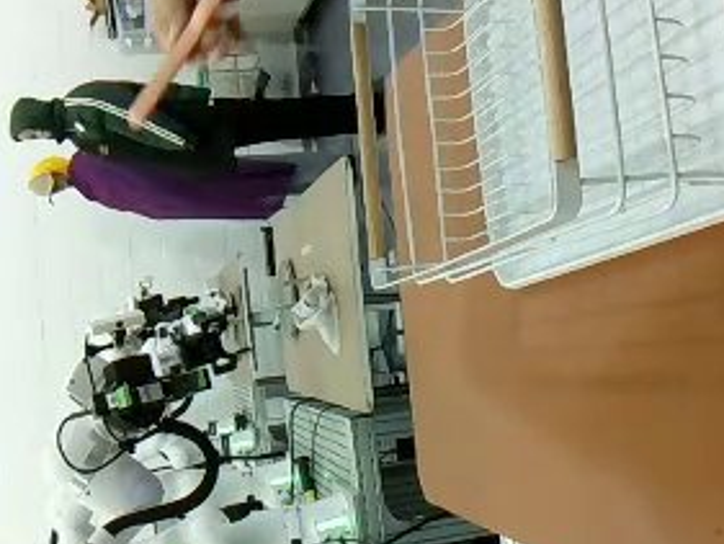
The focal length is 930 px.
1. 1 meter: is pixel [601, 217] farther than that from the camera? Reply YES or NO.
NO
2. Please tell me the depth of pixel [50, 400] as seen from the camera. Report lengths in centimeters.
338.6 centimeters.
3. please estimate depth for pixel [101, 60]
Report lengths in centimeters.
Its depth is about 362.8 centimeters.
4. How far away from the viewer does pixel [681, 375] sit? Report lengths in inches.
Approximately 26.5 inches.
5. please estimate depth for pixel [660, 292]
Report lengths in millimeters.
Maybe 701 millimeters.
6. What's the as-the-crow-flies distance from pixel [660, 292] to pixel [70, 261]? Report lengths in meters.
Just about 3.092 meters.
